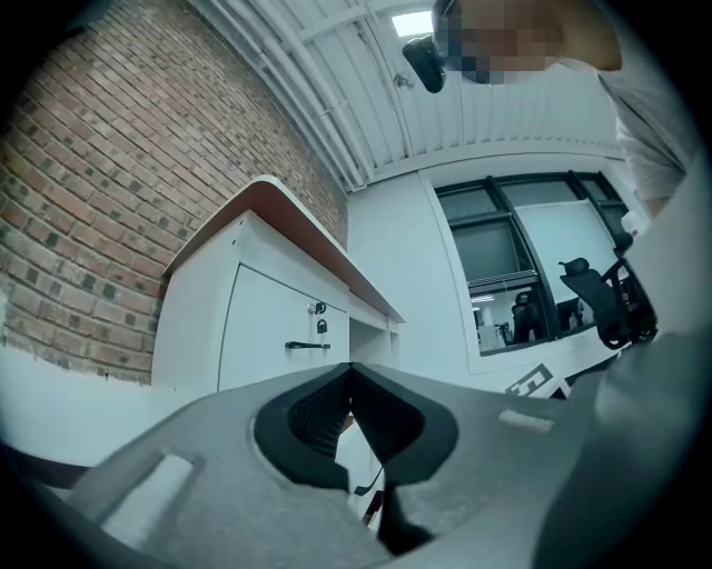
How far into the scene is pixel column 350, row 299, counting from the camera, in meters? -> Roughly 0.514 m
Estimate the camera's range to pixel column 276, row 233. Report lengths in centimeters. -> Roughly 24.7 cm
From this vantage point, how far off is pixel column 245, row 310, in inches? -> Roughly 7.2 in
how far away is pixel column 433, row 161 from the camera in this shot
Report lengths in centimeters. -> Roughly 182.2 cm
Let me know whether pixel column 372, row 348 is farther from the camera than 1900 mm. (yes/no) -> No
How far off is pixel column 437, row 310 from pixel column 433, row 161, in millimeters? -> Roughly 1960 mm
